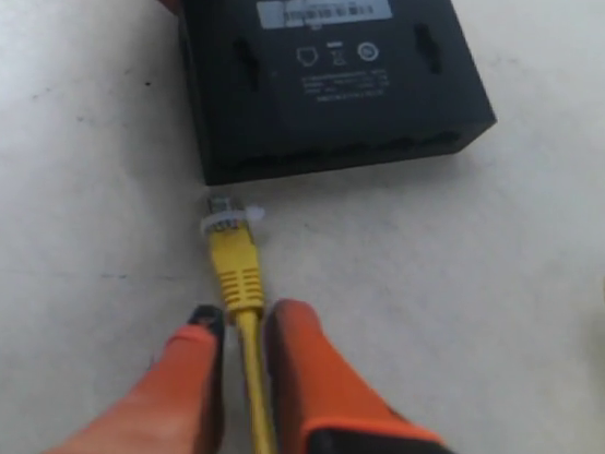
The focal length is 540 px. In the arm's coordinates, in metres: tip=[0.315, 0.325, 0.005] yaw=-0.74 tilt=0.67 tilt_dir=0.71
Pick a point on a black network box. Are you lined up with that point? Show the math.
Black network box: pixel (341, 74)
Where the gripper would land if lowered straight down: (249, 343)
Offset right in the picture ≈ 0.025 m
Offset up in the picture ≈ 0.073 m
Picture right, in the arm's axes = (cos(yaw), sin(yaw)) = (cos(-0.74), sin(-0.74)) = (0.738, -0.674)
Picture up, in the arm's axes = (-sin(yaw), cos(yaw)) = (0.674, 0.738)
Move = offset right × picture right + offset up × picture up = 0.025 × (0.738, -0.674) + 0.073 × (0.674, 0.738) = (0.068, 0.037) m
New position = tip + move = (0.315, 0.325) + (0.068, 0.037) = (0.383, 0.362) m
Length of the move = √(0.068² + 0.037²) = 0.077 m
Lined up (within 0.02 m)? 0.077 ≥ 0.02, so no
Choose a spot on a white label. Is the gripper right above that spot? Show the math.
White label: pixel (315, 12)
Where the gripper would land if lowered straight down: (249, 343)
Offset right in the picture ≈ 0.018 m
Offset up in the picture ≈ 0.093 m
Picture right, in the arm's axes = (cos(yaw), sin(yaw)) = (cos(-0.74), sin(-0.74)) = (0.738, -0.674)
Picture up, in the arm's axes = (-sin(yaw), cos(yaw)) = (0.674, 0.738)
Move = offset right × picture right + offset up × picture up = 0.018 × (0.738, -0.674) + 0.093 × (0.674, 0.738) = (0.076, 0.057) m
New position = tip + move = (0.315, 0.325) + (0.076, 0.057) = (0.391, 0.382) m
Length of the move = √(0.076² + 0.057²) = 0.095 m
Lined up (within 0.02 m)? 0.095 ≥ 0.02, so no
